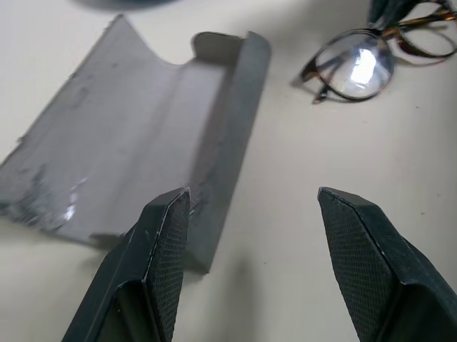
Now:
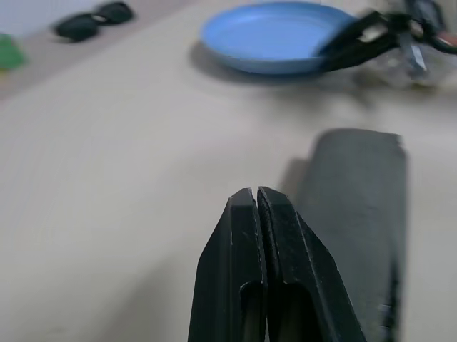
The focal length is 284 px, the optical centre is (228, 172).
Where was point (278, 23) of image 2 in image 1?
out of view
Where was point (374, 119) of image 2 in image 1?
[268, 15]
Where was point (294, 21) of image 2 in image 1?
out of view
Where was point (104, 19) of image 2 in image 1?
out of view
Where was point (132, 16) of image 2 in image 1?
out of view
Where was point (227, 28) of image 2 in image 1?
out of view
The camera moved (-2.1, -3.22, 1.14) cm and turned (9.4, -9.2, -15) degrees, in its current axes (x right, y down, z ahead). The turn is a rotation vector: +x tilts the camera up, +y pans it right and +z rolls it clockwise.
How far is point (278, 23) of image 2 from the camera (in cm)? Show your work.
In image 1: out of view, so can't triangulate
Estimated depth ≈ 38.8 cm
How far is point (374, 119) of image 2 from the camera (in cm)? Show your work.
In image 1: (268, 15)
Lens distortion: small
Corrected for the turn = (268, 15) rotated by (-9.4, 9.2, 15) degrees = (344, 86)
Parallax in y = 86 - 119 = -33 px
Pixels from centre = 86 - 172 = -86 px
Depth = (focal length · move down - pixels from centre · move ahead) / parallax = (284 · (-3.22) - (-86) · 1.14) / (-33) = (-914.48 - (-98.04)) / (-33) = -816.44 / (-33) = 24.7 cm
